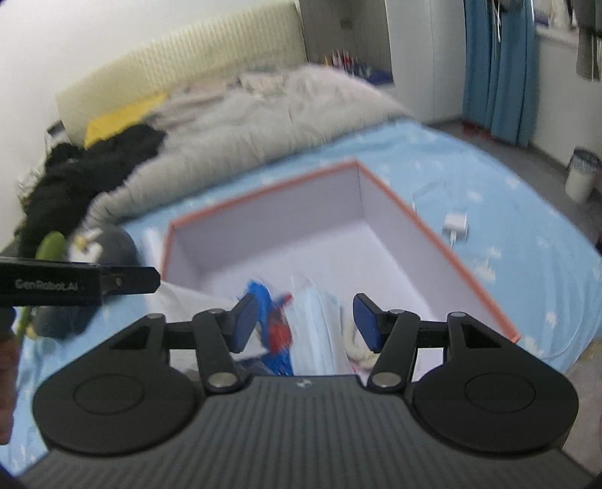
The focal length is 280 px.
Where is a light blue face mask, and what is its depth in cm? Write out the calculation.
Pixel: (312, 313)
Edge pixels: (291, 338), (341, 328)
Size in the image = √((341 − 291)² + (338 − 328)²) = 51 px
True size ≈ 5.7 cm
Distance from the camera = focal length × true size ÷ size in the image = 280 × 5.7 ÷ 51 = 31.3 cm
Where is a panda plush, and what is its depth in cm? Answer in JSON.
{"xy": [107, 245], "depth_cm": 41.9}
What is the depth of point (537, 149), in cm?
148.0
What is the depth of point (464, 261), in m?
0.369
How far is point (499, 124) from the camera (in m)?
1.563
